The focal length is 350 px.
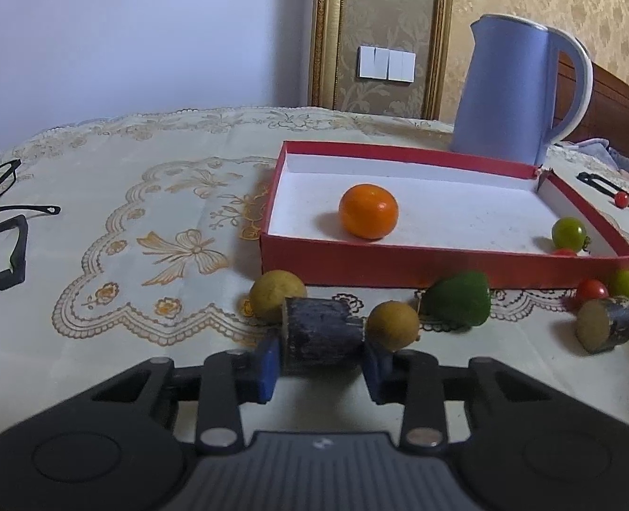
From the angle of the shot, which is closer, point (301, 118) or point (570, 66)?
point (301, 118)

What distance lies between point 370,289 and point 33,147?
2.132ft

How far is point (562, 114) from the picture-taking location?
101.9 cm

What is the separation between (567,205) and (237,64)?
84.7cm

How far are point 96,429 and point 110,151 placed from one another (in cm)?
47.2

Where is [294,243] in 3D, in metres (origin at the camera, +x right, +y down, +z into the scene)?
(-0.011, -0.006, 0.194)

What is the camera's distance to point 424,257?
197 mm

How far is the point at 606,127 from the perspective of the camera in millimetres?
1127

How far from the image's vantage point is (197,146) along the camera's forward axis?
428 mm

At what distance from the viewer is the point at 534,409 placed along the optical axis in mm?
61

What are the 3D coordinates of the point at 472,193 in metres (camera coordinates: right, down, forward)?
(0.167, -0.066, 0.342)

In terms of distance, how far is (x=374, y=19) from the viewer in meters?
0.767

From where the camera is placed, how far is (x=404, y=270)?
8.00 inches

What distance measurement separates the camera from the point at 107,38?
0.685 metres

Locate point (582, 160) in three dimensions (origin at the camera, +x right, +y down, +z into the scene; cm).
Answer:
(60.6, -21.5, 60.3)

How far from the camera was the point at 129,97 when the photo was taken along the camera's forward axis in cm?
79.2

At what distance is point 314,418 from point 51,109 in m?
1.070

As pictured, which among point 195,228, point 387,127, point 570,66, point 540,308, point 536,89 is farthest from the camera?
point 570,66

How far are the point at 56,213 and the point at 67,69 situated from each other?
76.7cm

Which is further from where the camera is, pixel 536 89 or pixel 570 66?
pixel 570 66

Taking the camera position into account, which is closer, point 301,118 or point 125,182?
point 125,182

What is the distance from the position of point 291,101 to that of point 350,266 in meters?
0.851

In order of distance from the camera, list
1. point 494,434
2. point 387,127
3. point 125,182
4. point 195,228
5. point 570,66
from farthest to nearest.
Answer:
1. point 570,66
2. point 387,127
3. point 125,182
4. point 195,228
5. point 494,434
